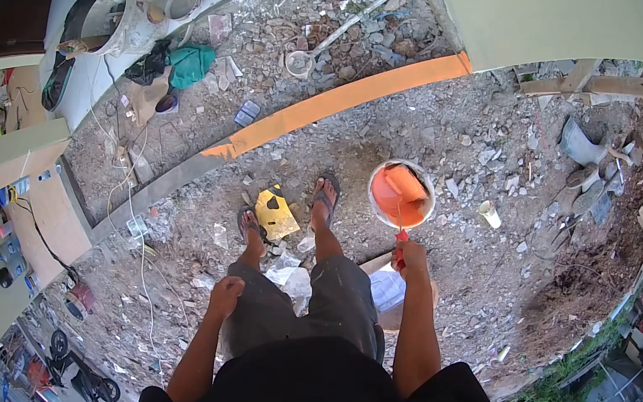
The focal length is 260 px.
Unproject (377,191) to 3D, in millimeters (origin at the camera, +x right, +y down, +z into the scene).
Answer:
(252, -44, 1159)

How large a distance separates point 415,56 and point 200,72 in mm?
1039

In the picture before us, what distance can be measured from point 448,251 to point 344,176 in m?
0.667

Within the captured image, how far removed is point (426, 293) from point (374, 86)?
3.015ft

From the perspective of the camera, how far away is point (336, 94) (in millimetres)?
1079

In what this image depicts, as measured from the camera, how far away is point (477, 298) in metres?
1.336

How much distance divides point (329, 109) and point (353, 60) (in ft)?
0.899

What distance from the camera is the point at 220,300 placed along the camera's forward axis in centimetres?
52.8

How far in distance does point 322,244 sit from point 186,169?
2.620 feet

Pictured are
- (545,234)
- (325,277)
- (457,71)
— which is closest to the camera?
(325,277)

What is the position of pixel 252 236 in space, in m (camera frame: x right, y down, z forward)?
(-0.322, 0.163, 1.164)

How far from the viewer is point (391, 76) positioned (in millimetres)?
1052

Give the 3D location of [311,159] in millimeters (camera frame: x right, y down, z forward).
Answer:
(-44, -192, 1193)

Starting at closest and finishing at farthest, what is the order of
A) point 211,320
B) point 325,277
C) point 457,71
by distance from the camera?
point 211,320, point 325,277, point 457,71

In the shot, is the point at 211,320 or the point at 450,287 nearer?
the point at 211,320

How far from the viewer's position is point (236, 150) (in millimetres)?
1143

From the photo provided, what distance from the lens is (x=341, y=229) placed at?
1.260 m

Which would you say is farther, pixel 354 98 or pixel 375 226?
pixel 375 226

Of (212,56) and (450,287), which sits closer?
(212,56)

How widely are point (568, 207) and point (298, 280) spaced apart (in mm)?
1705

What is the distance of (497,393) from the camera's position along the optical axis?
2.116 m

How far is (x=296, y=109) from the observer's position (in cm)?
109.5

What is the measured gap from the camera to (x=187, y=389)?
0.318m
